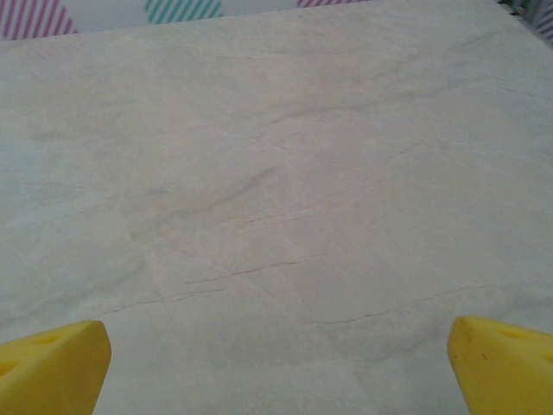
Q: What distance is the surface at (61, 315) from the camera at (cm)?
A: Seen from the camera, the surface at (61, 315) lies at a depth of 16.7 cm.
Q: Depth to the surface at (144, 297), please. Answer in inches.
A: The surface at (144, 297) lies at roughly 6.7 in from the camera.
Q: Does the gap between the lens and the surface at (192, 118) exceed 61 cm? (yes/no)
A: No
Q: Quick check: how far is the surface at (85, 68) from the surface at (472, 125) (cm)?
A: Between the surface at (85, 68) and the surface at (472, 125), the distance is 33.9 cm.
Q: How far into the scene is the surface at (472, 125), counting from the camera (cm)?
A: The distance from the camera to the surface at (472, 125) is 23.1 cm.
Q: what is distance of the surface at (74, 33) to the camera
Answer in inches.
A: The distance between the lens and the surface at (74, 33) is 15.4 in.
